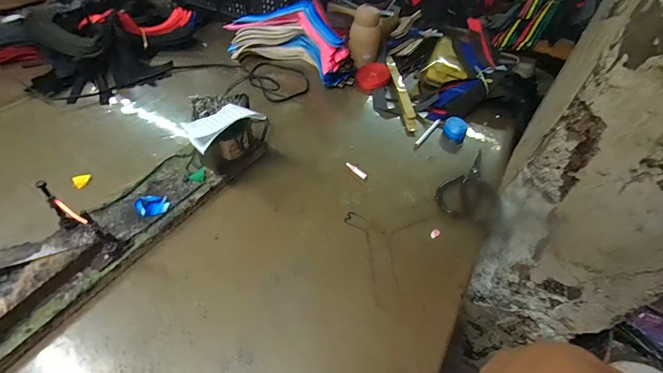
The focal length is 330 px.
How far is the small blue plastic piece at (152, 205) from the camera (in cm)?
46.9
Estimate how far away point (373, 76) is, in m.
0.787
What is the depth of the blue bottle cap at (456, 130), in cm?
66.4
